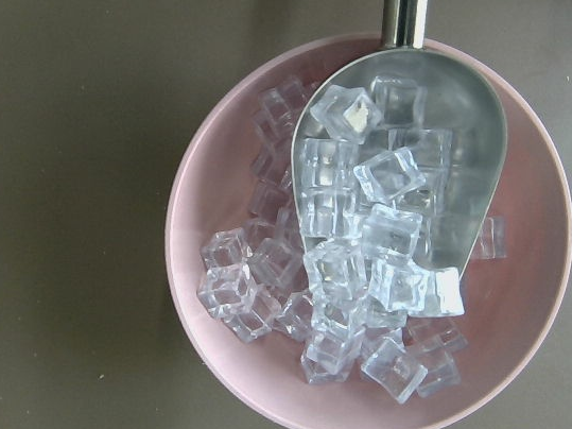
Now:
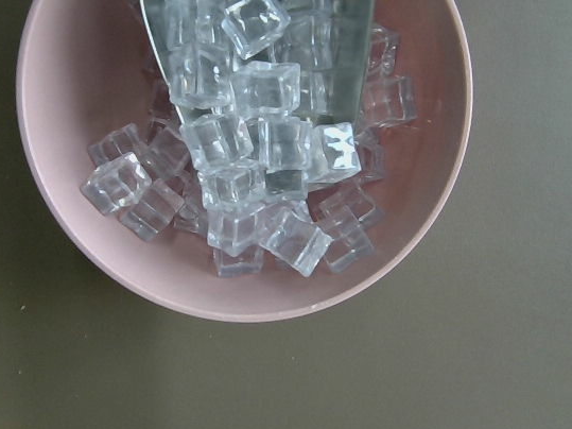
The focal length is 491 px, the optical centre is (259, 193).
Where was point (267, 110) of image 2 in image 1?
[386, 251]
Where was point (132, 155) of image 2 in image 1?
[246, 265]
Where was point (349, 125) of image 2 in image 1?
[456, 270]
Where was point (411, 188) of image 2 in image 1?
[497, 324]
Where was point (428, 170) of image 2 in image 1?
[516, 312]
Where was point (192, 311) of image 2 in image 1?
[296, 427]
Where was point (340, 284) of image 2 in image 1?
[428, 412]
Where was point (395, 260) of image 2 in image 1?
[485, 399]
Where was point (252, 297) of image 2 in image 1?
[343, 413]
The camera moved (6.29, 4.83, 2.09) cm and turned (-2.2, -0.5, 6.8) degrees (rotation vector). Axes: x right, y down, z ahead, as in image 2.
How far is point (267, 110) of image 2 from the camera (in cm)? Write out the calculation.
In image 1: (386, 251)
Lens distortion: small
With the camera's turn undone = (386, 251) rotated by (2.2, 0.5, -6.8) degrees = (395, 216)
Shift in x = 395 - 267 = 128 px
Pixels from centre = 395 - 259 = 136 px
Depth = (focal length * move right - pixels from centre * move ahead) / shift = (491 * 6.29 - 136 * 2.09) / 128 = (3088.39 - 284.24) / 128 = 2804.15 / 128 = 21.9 cm
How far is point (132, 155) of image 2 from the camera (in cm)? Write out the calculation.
In image 1: (246, 265)
Lens distortion: small
With the camera's turn undone = (246, 265) rotated by (2.2, 0.5, -6.8) degrees = (258, 247)
Shift in x = 258 - 132 = 126 px
Pixels from centre = 258 - 259 = -1 px
Depth = (focal length * move right - pixels from centre * move ahead) / shift = (491 * 6.29 - (-1) * 2.09) / 126 = (3088.39 - (-2.09)) / 126 = 3090.48 / 126 = 24.5 cm
